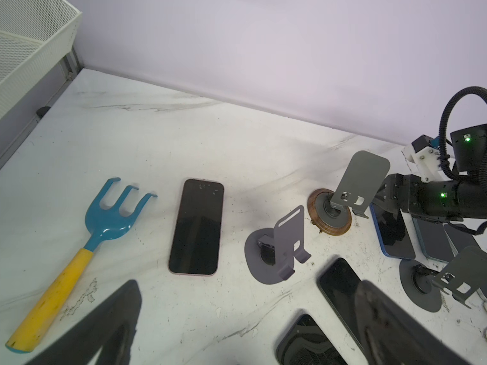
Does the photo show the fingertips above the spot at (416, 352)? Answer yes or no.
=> yes
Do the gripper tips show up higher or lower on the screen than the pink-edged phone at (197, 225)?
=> lower
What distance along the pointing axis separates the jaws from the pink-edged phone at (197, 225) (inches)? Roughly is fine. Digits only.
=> 8
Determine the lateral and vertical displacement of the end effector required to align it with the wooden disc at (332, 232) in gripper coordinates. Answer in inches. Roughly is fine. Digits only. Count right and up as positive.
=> [6, -8]
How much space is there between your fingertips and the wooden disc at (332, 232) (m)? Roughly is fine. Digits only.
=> 0.35
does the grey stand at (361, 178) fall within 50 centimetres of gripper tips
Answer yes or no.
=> yes
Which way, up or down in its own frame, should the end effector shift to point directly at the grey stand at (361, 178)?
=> down
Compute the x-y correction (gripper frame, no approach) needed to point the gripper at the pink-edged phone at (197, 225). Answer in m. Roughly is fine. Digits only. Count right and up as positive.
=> [-0.09, -0.14]
